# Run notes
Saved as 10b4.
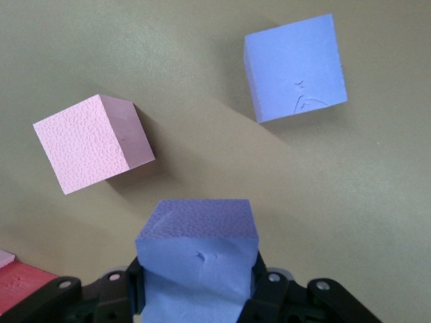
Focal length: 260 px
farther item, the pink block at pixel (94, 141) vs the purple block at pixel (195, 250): the pink block
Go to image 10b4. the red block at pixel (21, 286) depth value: 259 mm
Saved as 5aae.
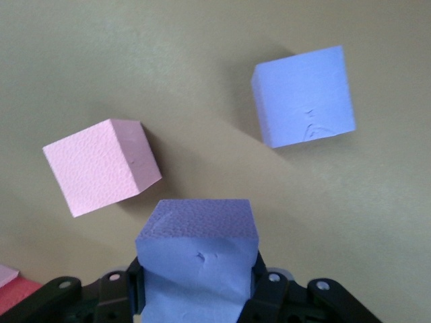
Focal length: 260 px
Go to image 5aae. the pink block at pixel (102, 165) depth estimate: 198 mm
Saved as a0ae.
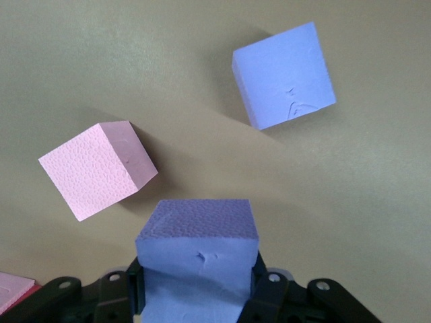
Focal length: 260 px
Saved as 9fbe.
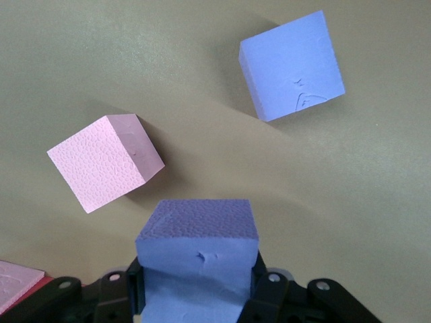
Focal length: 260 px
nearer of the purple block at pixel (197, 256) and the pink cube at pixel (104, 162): the purple block
